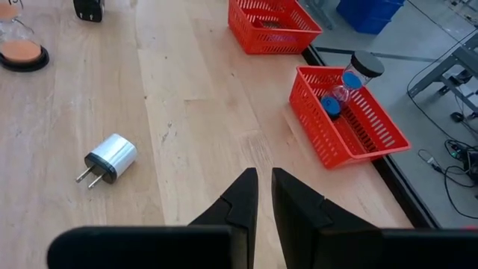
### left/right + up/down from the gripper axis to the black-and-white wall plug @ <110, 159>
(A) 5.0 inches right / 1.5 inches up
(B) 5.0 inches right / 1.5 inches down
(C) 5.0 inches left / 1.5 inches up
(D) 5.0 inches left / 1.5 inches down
D

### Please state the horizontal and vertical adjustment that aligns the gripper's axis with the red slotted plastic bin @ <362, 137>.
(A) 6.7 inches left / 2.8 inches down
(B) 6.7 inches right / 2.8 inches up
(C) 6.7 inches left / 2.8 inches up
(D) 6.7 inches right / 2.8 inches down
D

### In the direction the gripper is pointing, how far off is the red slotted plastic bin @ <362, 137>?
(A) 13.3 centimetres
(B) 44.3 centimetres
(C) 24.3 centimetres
C

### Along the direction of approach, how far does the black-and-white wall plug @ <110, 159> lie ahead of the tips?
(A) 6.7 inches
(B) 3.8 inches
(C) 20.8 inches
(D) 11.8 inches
B

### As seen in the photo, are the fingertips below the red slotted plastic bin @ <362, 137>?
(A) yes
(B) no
A

